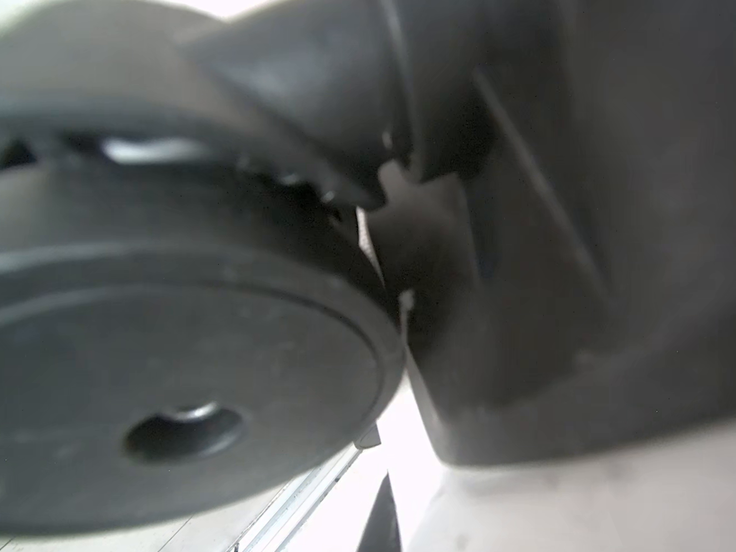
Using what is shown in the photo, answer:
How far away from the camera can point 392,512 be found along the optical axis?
0.077 meters

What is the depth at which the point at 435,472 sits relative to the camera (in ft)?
0.274

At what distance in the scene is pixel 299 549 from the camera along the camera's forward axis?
0.359 metres

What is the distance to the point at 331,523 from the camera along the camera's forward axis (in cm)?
36.6
